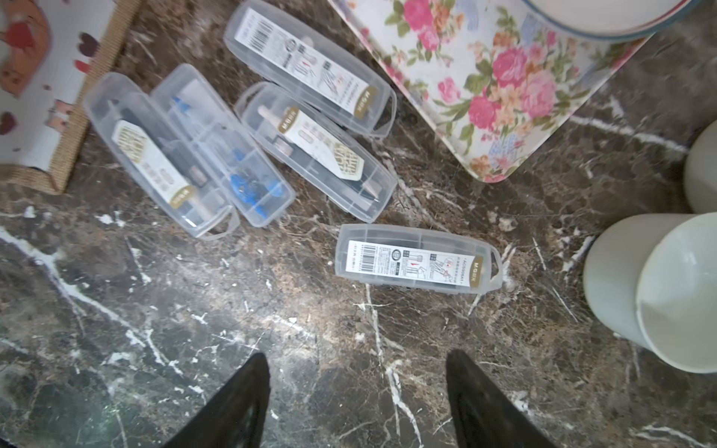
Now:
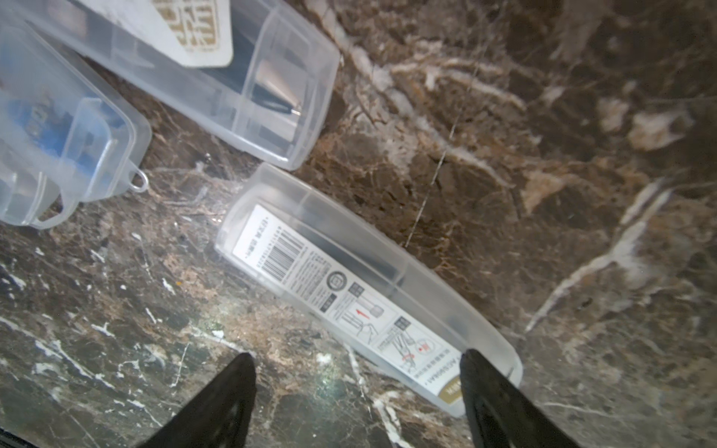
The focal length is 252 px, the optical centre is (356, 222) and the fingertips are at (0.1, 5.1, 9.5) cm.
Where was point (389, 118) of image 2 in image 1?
[410, 207]
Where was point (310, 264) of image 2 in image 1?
[382, 253]
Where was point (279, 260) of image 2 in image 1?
[368, 261]
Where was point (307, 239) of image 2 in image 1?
[376, 243]
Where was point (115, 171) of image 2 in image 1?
[273, 214]
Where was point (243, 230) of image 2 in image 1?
[347, 255]
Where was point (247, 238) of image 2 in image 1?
[350, 258]
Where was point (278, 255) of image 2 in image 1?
[366, 258]
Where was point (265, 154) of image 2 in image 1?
[359, 216]
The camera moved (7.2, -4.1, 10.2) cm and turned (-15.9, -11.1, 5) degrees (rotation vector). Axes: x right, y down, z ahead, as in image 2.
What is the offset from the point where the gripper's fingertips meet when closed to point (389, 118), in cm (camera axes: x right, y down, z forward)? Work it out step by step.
Match in image 1: (410, 207)
Lens distortion: small
With the camera's turn undone = (410, 207) rotated by (15.9, 11.1, -5) degrees = (464, 122)
Parallax in x = 464 - 389 = 75 px
Pixels from centre = 464 - 356 = 108 px
Depth = (focal length * move right - pixels from centre * move ahead) / parallax = (252 * 7.2 - 108 * 10.2) / 75 = (1814.4 - 1101.6) / 75 = 712.8 / 75 = 9.5 cm
Right of the camera ≈ 1.2 cm
Down from the camera ≈ -3.6 cm
From the fingertips = (right, down, depth) - fingertips = (1.2, -3.6, 9.5) - (0.1, 5.1, 9.5) = (1.1, -8.7, 0.0) cm
Between the fingers? no
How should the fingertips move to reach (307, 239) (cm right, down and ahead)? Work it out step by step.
Match in image 1: (376, 243)
Lens distortion: small
With the camera's turn undone = (376, 243) rotated by (15.9, 11.1, -5) degrees = (426, 168)
Parallax in x = 426 - 307 = 119 px
Pixels from centre = 426 - 356 = 70 px
Depth = (focal length * move right - pixels from centre * move ahead) / parallax = (252 * 7.2 - 70 * 10.2) / 119 = (1814.4 - 714) / 119 = 1100.4 / 119 = 9.2 cm
Right of the camera = (x - centre x) * depth / focal length = (307 - 356) * 9.2 / 252 = -1.8 cm
Down from the camera = (y - centre y) * depth / focal length = (239 - 222) * 9.2 / 252 = 0.6 cm
From the fingertips = (right, down, depth) - fingertips = (-1.8, 0.6, 9.2) - (0.1, 5.1, 9.5) = (-1.9, -4.5, -0.3) cm
Between the fingers? no
